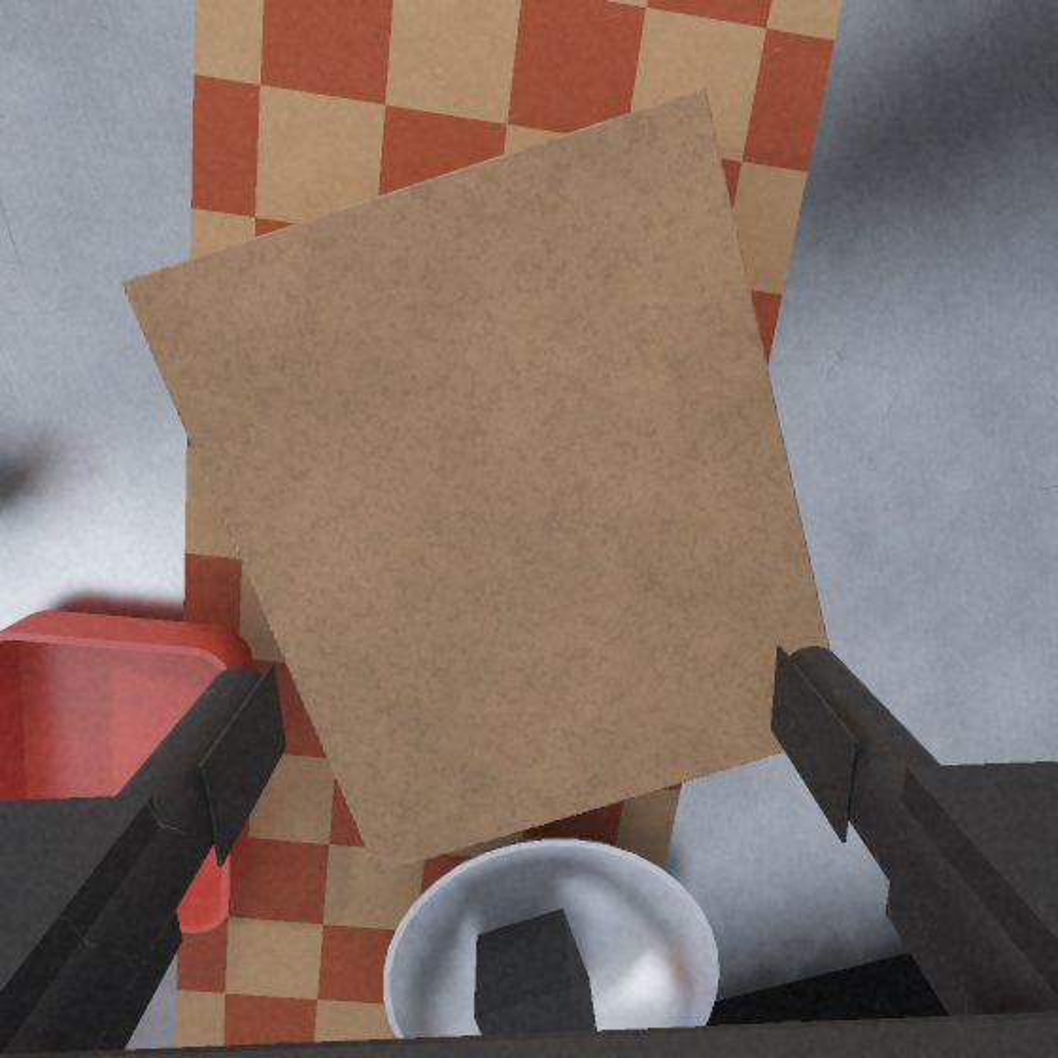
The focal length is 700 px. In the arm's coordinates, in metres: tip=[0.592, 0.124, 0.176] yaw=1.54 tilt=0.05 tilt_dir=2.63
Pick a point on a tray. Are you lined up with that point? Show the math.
Tray: pixel (110, 716)
Going straight down, the gripper lands at: (514, 537)
Error right in the picture ≈ -0.174 m
Error up in the picture ≈ -0.084 m
Picture right, in the arm's axes = (cos(yaw), sin(yaw)) = (cos(1.54), sin(1.54)) = (0.031, 1.000)
Picture up, in the arm's axes = (-sin(yaw), cos(yaw)) = (-1.000, 0.031)
Move = error right × picture right + error up × picture up = -0.174 × (0.031, 1.000) + (-0.084) × (-1.000, 0.031) = (0.079, -0.177) m
Target = tip + move = (0.592, 0.124) + (0.079, -0.177) = (0.671, -0.053) m
Length of the move = √(0.079² + (-0.177)²) = 0.194 m
Lined up (within 0.02 m)? 0.194 ≥ 0.02, so no
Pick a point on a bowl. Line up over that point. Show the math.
Bowl: pixel (607, 919)
Going straight down, the gripper lands at: (514, 537)
Error right in the picture ≈ 0.039 m
Error up in the picture ≈ -0.201 m
Picture right, in the arm's axes = (cos(yaw), sin(yaw)) = (cos(1.54), sin(1.54)) = (0.031, 1.000)
Picture up, in the arm's axes = (-sin(yaw), cos(yaw)) = (-1.000, 0.031)
Move = error right × picture right + error up × picture up = 0.039 × (0.031, 1.000) + (-0.201) × (-1.000, 0.031) = (0.202, 0.033) m
Target = tip + move = (0.592, 0.124) + (0.202, 0.033) = (0.794, 0.157) m
Length of the move = √(0.202² + 0.033²) = 0.205 m
Already lined up (within 0.02 m)? 0.205 ≥ 0.02, so no
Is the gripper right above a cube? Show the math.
Cube: pixel (531, 979)
Going straight down, the gripper lands at: (514, 537)
Error right in the picture ≈ 0.001 m
Error up in the picture ≈ -0.198 m
Picture right, in the arm's axes = (cos(yaw), sin(yaw)) = (cos(1.54), sin(1.54)) = (0.031, 1.000)
Picture up, in the arm's axes = (-sin(yaw), cos(yaw)) = (-1.000, 0.031)
Move = error right × picture right + error up × picture up = 0.001 × (0.031, 1.000) + (-0.198) × (-1.000, 0.031) = (0.198, -0.005) m
Target = tip + move = (0.592, 0.124) + (0.198, -0.005) = (0.790, 0.119) m
Length of the move = √(0.198² + (-0.005)²) = 0.198 m
Lined up (within 0.02 m)? 0.198 ≥ 0.02, so no
